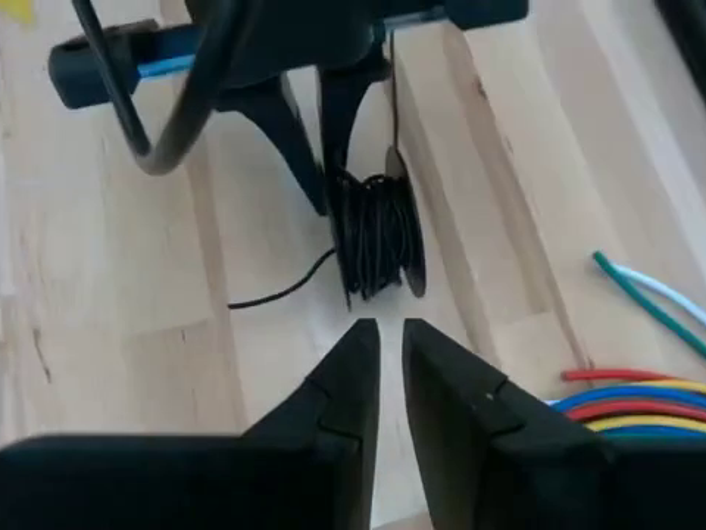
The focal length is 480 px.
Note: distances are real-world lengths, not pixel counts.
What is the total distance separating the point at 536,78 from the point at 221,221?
205 millimetres

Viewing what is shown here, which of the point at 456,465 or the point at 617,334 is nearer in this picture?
the point at 456,465

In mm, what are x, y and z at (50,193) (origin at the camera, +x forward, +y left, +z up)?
(233, 151, 36)

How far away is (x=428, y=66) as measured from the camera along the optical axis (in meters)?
0.280

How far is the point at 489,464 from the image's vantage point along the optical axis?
0.195 feet

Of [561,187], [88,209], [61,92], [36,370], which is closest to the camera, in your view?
[61,92]

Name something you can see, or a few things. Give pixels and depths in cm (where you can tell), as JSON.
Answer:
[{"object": "spool", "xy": [378, 236], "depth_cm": 19.9}, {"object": "multicoloured wires", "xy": [658, 405]}]

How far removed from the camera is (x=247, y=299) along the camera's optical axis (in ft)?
0.754

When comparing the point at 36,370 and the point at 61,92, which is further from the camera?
the point at 36,370

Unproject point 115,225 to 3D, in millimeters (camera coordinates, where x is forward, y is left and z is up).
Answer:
(232, 118, 19)

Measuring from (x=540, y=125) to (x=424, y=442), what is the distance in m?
0.241

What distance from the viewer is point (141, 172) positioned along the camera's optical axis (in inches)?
9.50

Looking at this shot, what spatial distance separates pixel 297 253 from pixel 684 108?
0.257 metres

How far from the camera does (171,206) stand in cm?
23.8

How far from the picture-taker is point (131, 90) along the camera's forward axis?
17.6 cm

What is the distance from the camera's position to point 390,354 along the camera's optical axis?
231 millimetres

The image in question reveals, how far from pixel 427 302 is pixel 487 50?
0.163 m

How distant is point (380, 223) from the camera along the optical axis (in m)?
0.201
